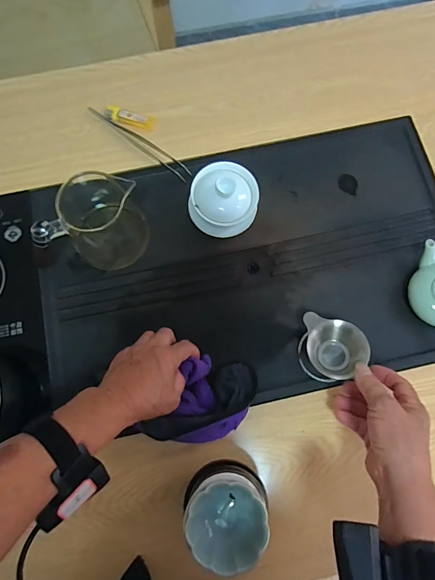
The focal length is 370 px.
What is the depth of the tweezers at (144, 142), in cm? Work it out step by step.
Edge pixels: (88, 107), (186, 180)
Actual size parallel to the image plane ≈ 18.6 cm
Apparent size = √((186 − 88)² + (180 − 107)²) = 122 px
Depth = focal length × actual size ÷ apparent size = 370 × 18.6 ÷ 122 = 56.4 cm
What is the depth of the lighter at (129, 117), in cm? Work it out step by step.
Edge pixels: (103, 111), (154, 126)
Actual size parallel to the image plane ≈ 8.1 cm
Apparent size = √((154 − 103)² + (126 − 111)²) = 53 px
Depth = focal length × actual size ÷ apparent size = 370 × 8.1 ÷ 53 = 56.5 cm
